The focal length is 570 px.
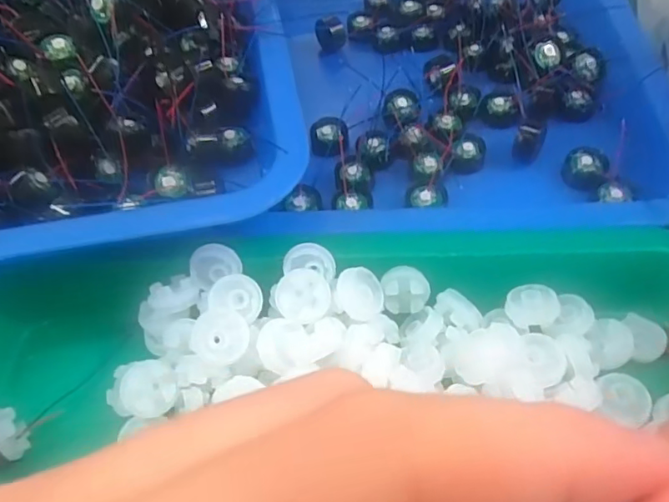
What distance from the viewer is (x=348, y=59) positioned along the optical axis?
1.243 ft

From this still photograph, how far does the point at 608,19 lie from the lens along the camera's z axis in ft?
1.08

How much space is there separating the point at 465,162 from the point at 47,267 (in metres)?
0.21

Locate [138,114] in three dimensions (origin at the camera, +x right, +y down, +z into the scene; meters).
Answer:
(-0.090, -0.062, 0.259)

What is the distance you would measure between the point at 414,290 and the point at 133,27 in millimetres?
183

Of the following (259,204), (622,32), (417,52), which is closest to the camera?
(259,204)

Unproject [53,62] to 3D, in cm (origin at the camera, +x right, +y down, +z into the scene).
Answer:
(-13.4, -9.0, 27.0)

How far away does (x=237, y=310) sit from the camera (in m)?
0.22

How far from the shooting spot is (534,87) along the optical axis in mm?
319

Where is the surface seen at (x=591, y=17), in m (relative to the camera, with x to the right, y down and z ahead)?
(0.155, -0.141, 0.342)

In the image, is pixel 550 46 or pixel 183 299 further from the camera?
pixel 550 46

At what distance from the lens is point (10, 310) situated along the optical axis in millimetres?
249

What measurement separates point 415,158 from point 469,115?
0.180 feet

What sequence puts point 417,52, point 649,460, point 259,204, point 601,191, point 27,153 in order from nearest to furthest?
1. point 649,460
2. point 259,204
3. point 27,153
4. point 601,191
5. point 417,52

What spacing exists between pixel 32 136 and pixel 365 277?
0.511 feet

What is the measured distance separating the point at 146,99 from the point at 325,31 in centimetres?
15.5

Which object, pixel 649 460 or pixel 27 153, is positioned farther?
pixel 27 153

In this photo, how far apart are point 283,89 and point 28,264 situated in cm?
13.8

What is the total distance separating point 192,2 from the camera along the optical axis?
0.924 feet

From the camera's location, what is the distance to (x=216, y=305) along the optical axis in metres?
0.22

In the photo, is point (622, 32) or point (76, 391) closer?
point (76, 391)

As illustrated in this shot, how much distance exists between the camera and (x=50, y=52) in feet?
0.88

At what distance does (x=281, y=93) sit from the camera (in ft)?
0.86
